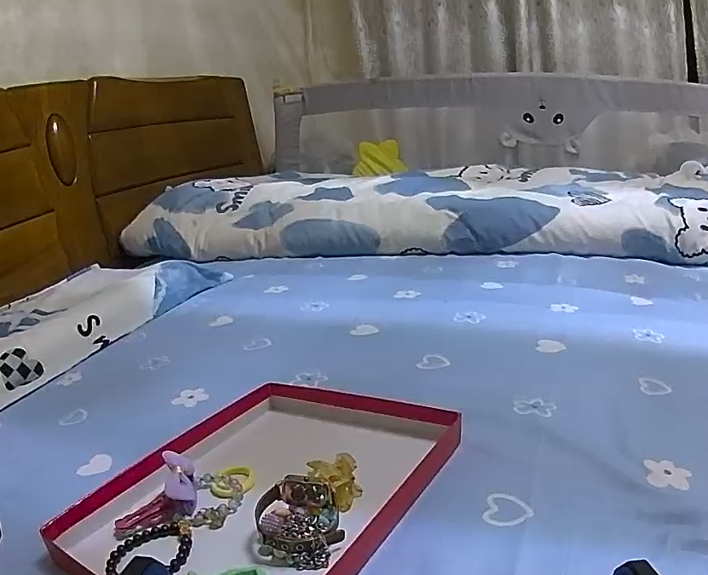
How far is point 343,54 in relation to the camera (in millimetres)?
2409

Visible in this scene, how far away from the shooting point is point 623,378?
1.629ft

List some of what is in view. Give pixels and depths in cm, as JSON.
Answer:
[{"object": "blue flower-print bed sheet", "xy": [672, 439], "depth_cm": 38.1}, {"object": "shallow red-rimmed cardboard tray", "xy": [365, 532], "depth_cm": 29.0}]

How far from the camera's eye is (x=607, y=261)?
96.0 centimetres

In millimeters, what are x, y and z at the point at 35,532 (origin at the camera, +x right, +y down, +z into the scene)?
(-267, 182, 338)

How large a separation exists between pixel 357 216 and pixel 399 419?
2.483ft

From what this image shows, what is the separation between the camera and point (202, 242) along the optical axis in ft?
4.11

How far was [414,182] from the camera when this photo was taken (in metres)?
1.28

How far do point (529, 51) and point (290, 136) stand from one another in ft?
3.63

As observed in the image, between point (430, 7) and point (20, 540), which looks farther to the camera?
point (430, 7)

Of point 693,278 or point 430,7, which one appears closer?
point 693,278

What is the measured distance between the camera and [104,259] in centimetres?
124.6

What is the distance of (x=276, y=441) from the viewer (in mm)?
458

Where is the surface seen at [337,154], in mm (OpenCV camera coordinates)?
(-62, -495, 1905)

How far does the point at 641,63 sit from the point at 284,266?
6.069 ft

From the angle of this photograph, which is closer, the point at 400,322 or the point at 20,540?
the point at 20,540

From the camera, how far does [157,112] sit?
145.7 centimetres

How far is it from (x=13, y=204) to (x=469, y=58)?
195.2cm
